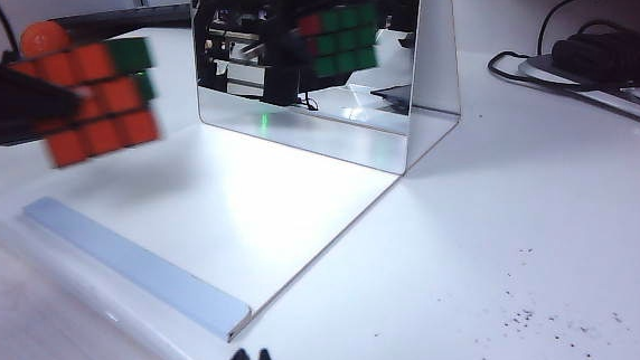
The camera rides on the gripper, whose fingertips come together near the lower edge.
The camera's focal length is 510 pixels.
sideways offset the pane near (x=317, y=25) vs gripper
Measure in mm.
right: 14
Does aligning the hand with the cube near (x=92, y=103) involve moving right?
No.
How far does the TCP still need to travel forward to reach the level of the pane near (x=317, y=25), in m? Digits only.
0.258
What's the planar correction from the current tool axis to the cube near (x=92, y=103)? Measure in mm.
left: 108 / down: 38
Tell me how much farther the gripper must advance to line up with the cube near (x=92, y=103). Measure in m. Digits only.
0.186
